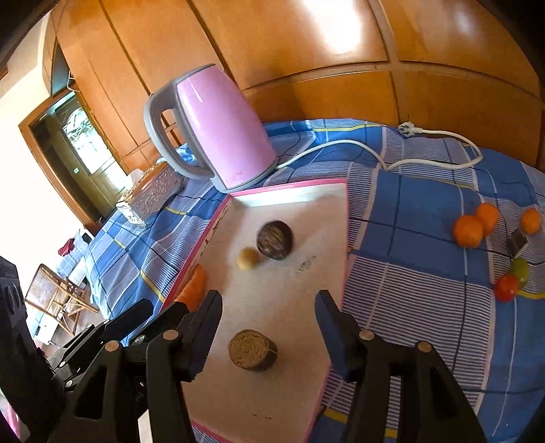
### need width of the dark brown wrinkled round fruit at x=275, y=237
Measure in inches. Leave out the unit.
1.6

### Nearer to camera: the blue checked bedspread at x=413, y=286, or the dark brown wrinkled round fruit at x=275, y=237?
blue checked bedspread

